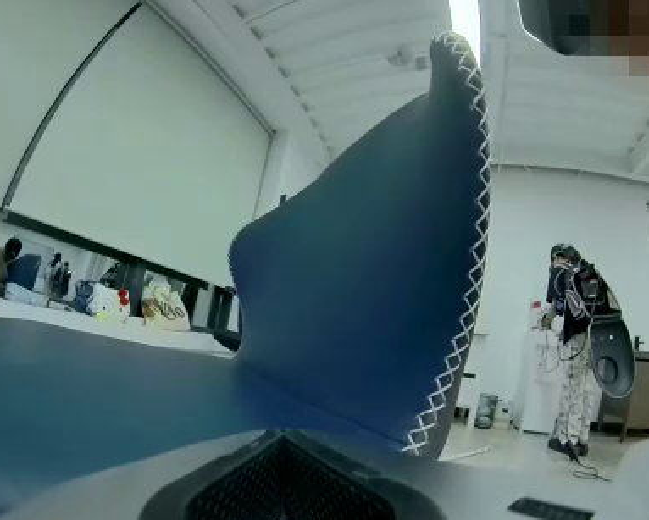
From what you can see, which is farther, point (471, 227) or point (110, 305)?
point (110, 305)

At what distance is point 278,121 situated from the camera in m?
2.611

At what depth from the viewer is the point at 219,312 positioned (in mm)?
2107

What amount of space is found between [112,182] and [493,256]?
338.3 centimetres

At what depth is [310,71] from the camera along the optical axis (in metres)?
2.329

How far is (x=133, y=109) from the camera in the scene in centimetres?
127.8

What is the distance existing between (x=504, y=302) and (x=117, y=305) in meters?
3.302

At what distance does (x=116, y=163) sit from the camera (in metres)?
1.196

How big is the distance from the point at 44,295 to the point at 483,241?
162.9 centimetres

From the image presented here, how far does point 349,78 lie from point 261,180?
134.4 cm

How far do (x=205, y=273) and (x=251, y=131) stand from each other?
151.3 cm

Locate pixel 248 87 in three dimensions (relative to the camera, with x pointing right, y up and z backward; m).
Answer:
(-0.653, 1.666, -2.194)

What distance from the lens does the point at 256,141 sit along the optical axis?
8.085 ft

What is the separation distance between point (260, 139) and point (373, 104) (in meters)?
1.257

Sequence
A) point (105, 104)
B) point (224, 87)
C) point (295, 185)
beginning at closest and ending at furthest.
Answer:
point (105, 104)
point (224, 87)
point (295, 185)

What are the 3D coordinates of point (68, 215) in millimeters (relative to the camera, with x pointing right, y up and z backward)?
(-1289, 295, -943)

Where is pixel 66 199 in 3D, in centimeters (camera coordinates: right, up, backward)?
(-129.3, 38.7, -93.5)

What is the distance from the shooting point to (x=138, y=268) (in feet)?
4.387

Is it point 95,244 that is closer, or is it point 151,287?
point 95,244

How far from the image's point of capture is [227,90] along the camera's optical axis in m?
2.078

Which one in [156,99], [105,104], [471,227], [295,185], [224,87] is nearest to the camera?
[471,227]

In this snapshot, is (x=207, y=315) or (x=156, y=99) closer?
(x=156, y=99)

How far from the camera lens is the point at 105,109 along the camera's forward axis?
1.110 m
